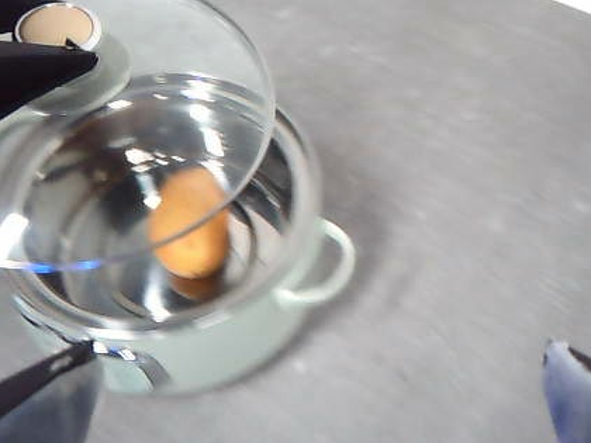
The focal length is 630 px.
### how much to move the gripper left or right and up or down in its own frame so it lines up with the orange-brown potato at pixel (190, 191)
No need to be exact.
Move the gripper 11 cm to the left and 8 cm down.

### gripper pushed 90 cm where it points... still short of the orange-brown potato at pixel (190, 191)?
no

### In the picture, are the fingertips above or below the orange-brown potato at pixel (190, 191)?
The fingertips appear below the orange-brown potato at pixel (190, 191) in the picture.

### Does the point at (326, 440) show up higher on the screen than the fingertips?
No.

